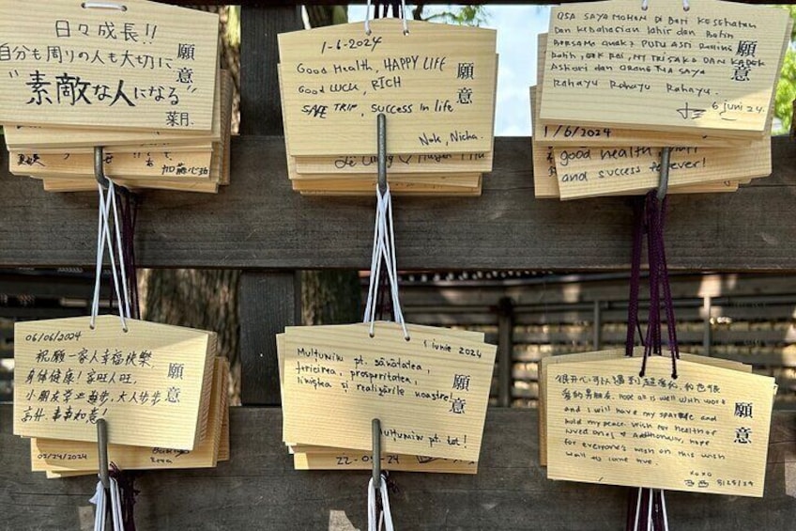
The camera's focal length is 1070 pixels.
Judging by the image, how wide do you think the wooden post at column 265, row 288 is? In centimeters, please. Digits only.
3.5
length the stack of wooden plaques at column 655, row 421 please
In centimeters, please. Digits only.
14.8
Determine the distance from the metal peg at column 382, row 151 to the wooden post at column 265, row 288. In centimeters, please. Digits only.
13.6
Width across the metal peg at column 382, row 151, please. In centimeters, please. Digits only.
0.5
